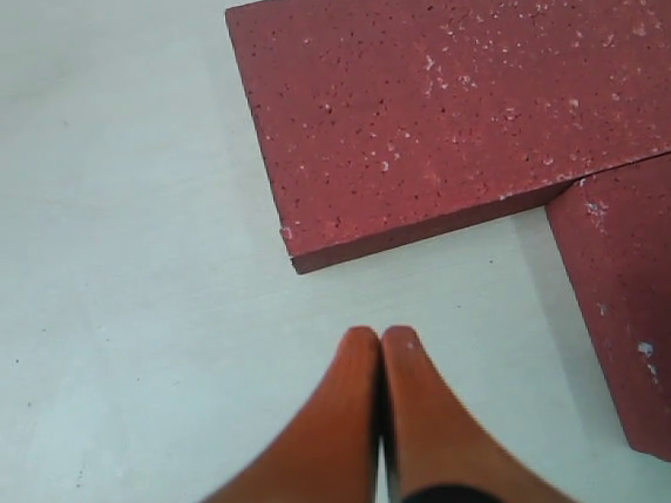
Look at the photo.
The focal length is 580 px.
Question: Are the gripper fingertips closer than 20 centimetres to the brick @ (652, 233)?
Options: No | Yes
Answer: Yes

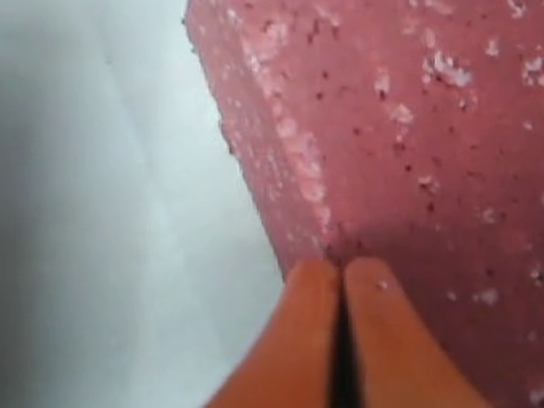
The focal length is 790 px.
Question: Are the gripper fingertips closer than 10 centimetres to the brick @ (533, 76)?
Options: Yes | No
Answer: Yes

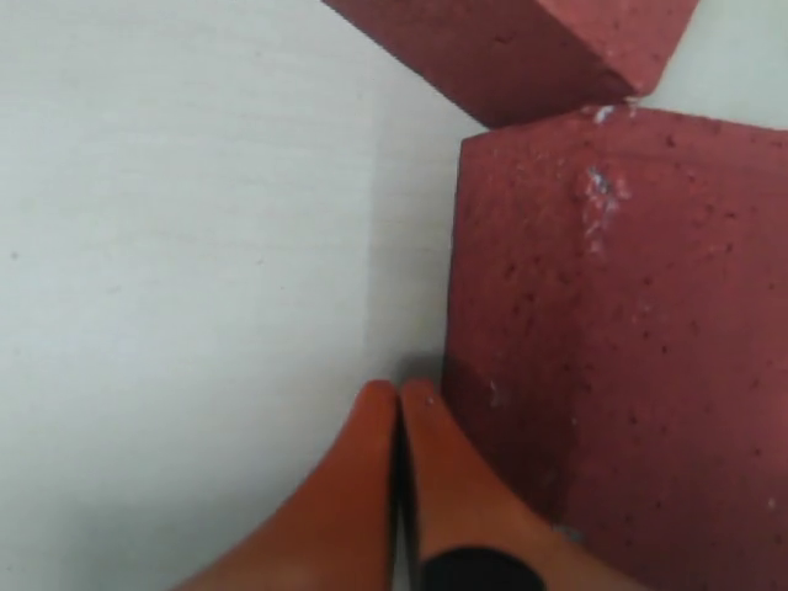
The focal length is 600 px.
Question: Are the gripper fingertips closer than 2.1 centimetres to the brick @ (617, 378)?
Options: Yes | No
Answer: No

